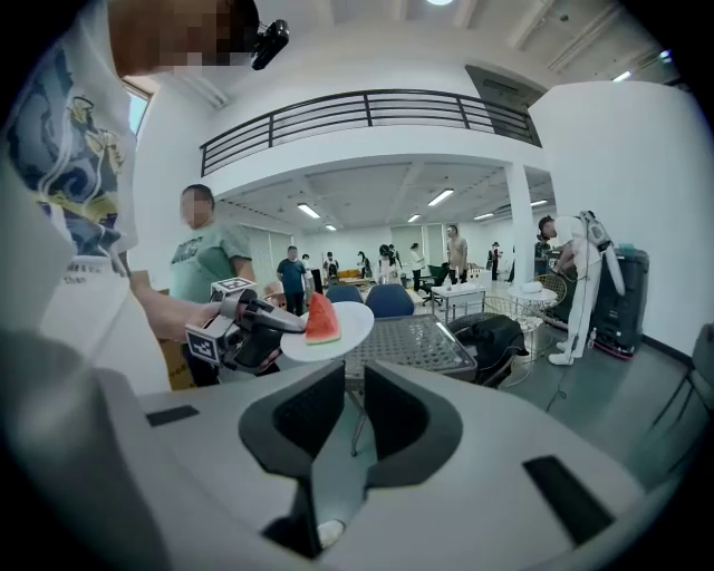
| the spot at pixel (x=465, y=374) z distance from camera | 21 in |
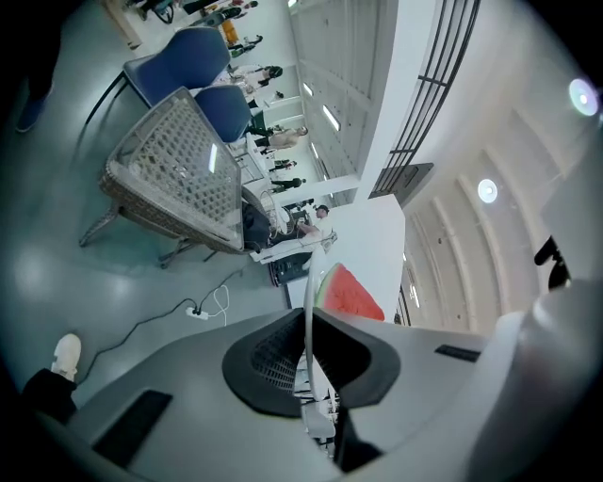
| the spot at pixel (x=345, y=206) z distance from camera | 145 in |
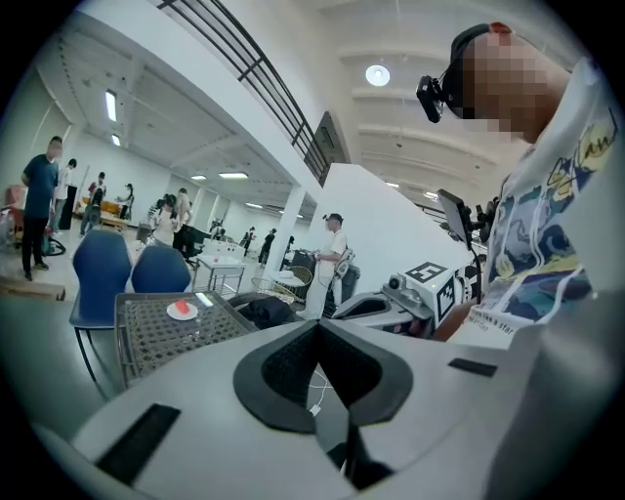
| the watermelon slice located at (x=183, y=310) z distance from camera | 21 in |
